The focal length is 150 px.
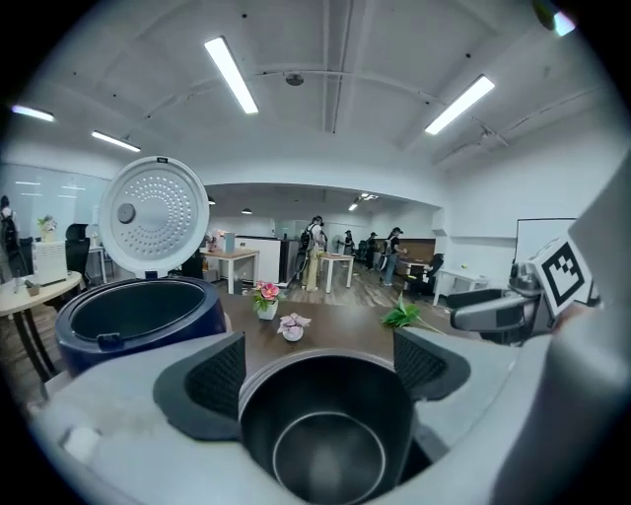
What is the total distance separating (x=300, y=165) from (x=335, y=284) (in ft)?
9.039

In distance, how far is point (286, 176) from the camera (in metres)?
2.693

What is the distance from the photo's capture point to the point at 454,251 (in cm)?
258.2

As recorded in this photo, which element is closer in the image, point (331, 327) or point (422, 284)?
point (331, 327)

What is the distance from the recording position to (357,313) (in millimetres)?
635

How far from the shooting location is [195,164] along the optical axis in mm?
2604

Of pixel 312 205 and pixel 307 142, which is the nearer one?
pixel 307 142

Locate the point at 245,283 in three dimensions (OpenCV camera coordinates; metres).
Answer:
(-1.549, 0.543, 2.848)

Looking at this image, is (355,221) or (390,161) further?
(355,221)

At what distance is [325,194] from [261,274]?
3.811 metres

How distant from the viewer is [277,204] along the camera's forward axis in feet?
17.133

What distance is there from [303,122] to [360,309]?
355.4 centimetres

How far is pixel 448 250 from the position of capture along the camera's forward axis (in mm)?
2713

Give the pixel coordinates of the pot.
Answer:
[331, 424]

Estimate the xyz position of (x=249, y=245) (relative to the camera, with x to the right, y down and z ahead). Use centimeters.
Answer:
(-140.5, -23.8, 276.1)

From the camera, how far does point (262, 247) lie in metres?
2.794

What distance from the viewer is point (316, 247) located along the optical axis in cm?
289.3

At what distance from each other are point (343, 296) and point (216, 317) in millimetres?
2781
